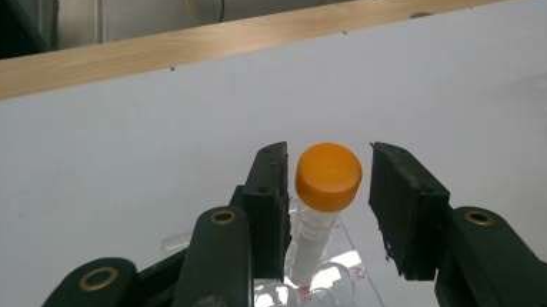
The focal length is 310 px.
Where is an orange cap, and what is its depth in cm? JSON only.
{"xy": [329, 170], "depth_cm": 8.5}
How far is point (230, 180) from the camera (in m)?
0.23
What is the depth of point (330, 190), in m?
0.09
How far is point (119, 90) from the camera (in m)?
0.29
